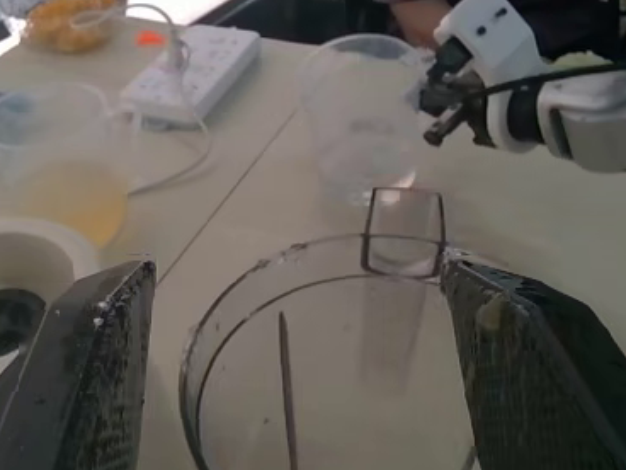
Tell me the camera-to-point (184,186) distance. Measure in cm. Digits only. 57.0
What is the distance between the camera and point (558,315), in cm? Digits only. 7.9
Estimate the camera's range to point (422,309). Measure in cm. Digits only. 26.9
